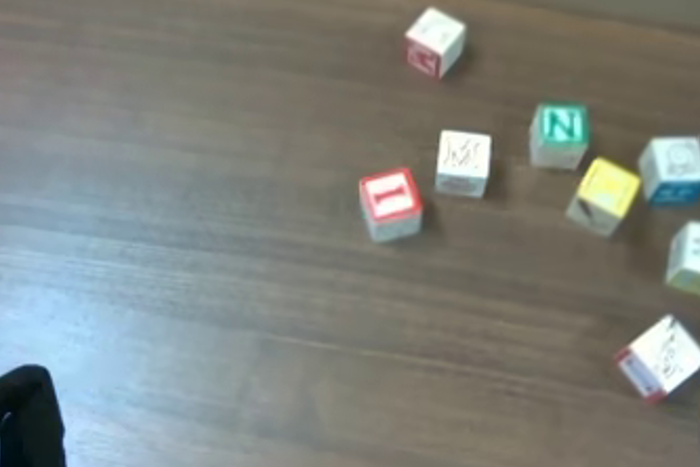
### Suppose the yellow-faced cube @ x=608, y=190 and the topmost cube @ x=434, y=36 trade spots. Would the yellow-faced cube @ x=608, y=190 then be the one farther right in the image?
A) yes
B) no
B

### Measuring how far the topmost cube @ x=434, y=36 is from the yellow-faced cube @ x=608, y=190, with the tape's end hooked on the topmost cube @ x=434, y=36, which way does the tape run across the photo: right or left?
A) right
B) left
A

